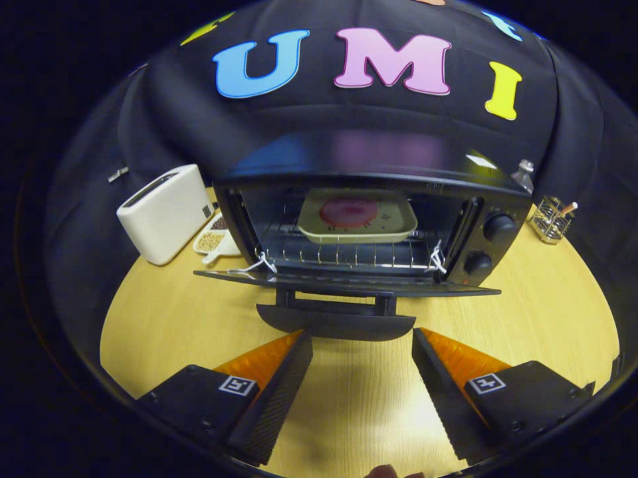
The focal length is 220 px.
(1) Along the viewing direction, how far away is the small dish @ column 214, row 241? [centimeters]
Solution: That's 41.0 centimeters.
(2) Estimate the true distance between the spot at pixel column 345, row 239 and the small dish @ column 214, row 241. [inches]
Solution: They're about 11.2 inches apart.
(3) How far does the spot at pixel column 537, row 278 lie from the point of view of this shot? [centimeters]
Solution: 23.8 centimeters.
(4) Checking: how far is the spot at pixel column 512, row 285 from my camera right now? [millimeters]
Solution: 244 millimeters or so.
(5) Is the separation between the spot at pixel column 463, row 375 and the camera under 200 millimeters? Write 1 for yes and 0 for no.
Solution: 1
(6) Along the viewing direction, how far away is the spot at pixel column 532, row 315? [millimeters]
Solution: Roughly 187 millimeters from the viewpoint.
